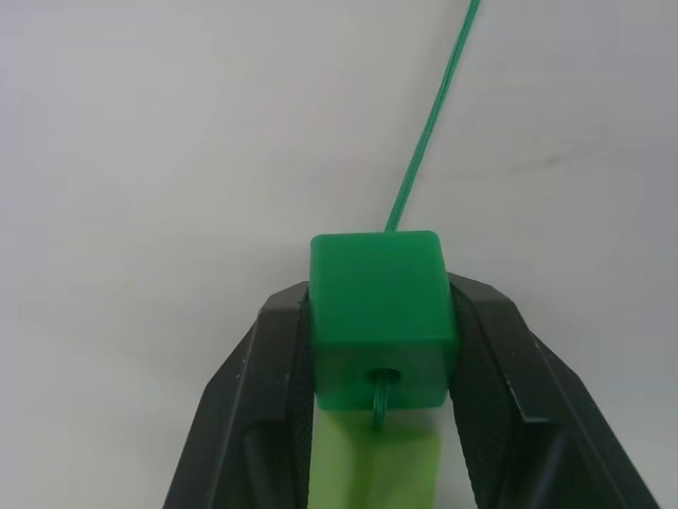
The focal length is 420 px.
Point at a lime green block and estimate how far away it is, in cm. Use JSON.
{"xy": [379, 296], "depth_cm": 8.0}
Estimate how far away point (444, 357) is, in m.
0.078
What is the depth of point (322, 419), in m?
0.094
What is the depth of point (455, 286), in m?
0.083
